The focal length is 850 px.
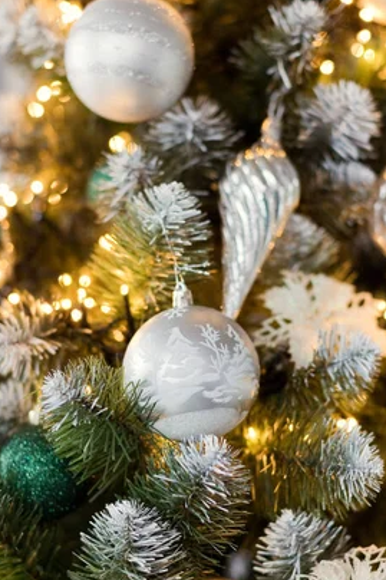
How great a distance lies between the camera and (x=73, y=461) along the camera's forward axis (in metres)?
0.51

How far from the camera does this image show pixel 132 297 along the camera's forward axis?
622 mm

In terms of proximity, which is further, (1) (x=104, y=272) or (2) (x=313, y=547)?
(1) (x=104, y=272)

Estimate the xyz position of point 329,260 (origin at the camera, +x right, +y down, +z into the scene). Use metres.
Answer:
(0.11, -0.02, 0.71)

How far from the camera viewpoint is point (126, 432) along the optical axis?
513mm

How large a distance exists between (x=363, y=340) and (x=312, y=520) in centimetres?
13

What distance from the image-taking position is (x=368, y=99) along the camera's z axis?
0.68m

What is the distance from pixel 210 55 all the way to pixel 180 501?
1.44 feet

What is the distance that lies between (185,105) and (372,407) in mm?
287

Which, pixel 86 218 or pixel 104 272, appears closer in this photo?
pixel 104 272

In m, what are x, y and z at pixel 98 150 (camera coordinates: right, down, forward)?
(-0.09, -0.13, 0.78)

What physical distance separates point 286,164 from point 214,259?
0.10 m

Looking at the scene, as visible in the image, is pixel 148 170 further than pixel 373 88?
No

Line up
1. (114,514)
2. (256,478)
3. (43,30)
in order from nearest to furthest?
(114,514)
(256,478)
(43,30)

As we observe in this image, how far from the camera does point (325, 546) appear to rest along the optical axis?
527mm

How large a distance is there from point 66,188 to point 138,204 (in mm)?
232

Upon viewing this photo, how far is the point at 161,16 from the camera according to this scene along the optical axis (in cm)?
63

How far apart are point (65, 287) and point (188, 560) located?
0.27 meters

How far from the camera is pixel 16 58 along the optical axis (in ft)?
2.55

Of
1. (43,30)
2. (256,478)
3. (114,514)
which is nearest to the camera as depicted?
(114,514)

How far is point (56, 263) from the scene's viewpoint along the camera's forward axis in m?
0.79

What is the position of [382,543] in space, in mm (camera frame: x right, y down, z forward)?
(156, 208, 685)

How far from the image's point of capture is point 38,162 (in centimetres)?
82
